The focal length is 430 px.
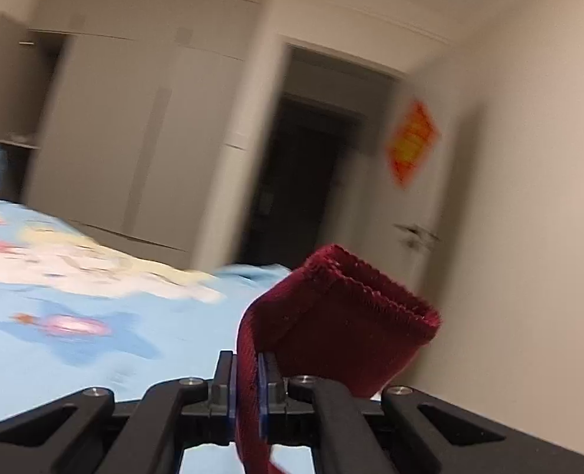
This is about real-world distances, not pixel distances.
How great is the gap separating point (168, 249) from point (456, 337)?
6.177ft

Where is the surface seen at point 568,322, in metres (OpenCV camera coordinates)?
(1.063, 0.307, 1.401)

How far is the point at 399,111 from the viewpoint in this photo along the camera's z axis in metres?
2.749

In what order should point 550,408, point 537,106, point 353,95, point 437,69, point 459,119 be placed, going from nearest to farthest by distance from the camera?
point 550,408 < point 537,106 < point 437,69 < point 459,119 < point 353,95

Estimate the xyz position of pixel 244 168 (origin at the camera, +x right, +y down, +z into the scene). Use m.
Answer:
(-0.313, -0.456, 2.876)

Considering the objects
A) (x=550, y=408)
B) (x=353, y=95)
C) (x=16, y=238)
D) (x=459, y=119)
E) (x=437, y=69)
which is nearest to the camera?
(x=16, y=238)

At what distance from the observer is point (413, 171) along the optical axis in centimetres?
239.1

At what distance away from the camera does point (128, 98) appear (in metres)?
2.758

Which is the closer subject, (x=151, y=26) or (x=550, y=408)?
(x=550, y=408)

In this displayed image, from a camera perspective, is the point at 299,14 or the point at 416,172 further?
the point at 299,14

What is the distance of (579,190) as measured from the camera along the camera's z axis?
148.9 cm

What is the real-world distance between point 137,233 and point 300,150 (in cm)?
229.1

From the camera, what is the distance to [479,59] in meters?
2.580

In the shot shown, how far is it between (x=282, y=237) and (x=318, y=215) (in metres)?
0.444

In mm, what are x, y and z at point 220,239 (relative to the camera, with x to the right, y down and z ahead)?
(-475, 15, 2875)

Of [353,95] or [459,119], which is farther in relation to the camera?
[353,95]

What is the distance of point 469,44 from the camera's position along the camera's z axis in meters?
2.741

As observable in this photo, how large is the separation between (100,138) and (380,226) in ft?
6.387

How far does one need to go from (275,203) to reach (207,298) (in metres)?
3.556

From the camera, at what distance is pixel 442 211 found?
8.926 ft

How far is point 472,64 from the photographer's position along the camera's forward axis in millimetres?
2668

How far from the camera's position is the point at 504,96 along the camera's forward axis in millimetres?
2204

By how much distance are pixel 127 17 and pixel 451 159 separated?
2.490 meters
